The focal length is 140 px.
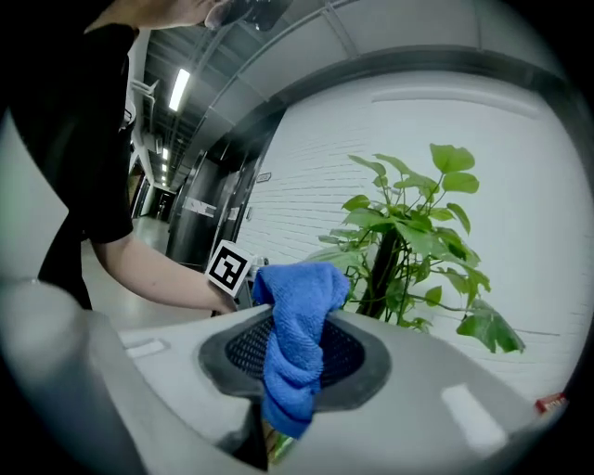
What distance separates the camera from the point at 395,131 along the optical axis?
763 millimetres

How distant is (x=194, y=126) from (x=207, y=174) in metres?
1.280

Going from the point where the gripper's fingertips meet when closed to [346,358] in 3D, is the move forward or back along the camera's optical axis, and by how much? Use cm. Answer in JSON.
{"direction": "back", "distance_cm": 4.3}

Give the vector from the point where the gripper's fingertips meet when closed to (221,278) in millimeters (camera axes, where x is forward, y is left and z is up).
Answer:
(88, 111, -11)

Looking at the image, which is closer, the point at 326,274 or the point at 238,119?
the point at 326,274

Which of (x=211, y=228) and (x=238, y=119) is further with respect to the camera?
(x=211, y=228)

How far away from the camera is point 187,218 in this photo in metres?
2.449

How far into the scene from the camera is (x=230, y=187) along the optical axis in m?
2.645

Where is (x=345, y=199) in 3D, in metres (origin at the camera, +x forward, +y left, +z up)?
(0.916, -0.323, 0.257)

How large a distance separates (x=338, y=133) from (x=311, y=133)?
0.346 metres

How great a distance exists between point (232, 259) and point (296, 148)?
151.6cm

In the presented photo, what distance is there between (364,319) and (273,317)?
0.061 m

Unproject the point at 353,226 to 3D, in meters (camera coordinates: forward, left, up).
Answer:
(0.844, -0.342, 0.066)

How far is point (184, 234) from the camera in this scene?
2442 mm

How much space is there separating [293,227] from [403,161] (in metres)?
0.928

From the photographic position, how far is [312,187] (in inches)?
43.83

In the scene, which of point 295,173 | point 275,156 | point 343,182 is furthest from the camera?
point 275,156

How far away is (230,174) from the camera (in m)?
2.845

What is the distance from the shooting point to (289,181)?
1299mm

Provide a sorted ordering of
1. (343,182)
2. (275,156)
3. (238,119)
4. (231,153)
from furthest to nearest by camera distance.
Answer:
1. (231,153)
2. (238,119)
3. (275,156)
4. (343,182)

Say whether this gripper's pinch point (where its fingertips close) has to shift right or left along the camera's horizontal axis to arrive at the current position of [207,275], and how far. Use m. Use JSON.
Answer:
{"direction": "left", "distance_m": 0.139}

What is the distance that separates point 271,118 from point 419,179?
2.740m

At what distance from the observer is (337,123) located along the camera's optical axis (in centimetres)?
110.1

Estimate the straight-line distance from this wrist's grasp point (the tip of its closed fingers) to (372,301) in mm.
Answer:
404

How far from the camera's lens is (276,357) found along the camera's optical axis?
0.265ft

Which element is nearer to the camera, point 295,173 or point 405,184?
point 405,184

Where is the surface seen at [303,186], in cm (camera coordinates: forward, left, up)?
(116.7, -4.6, 43.5)
